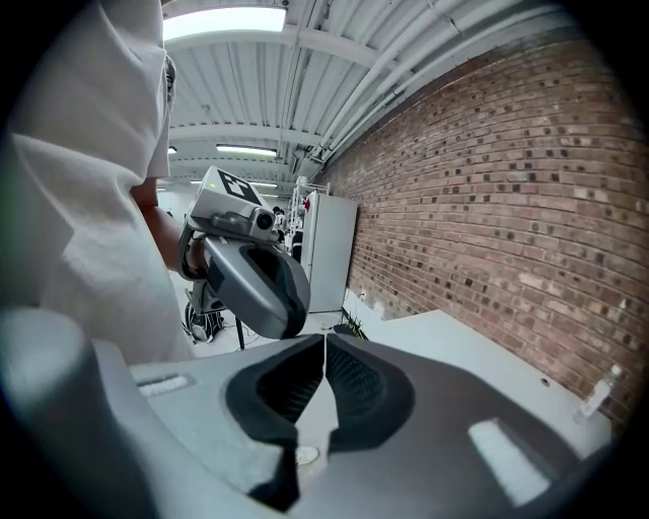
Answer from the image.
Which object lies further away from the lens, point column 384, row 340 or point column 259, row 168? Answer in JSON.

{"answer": "point column 259, row 168"}

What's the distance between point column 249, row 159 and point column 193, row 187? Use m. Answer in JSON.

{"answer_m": 2.37}

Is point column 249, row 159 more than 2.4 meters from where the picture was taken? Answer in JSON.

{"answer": true}

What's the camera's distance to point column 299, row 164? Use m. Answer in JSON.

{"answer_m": 3.48}

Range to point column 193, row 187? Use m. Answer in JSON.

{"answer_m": 4.07}

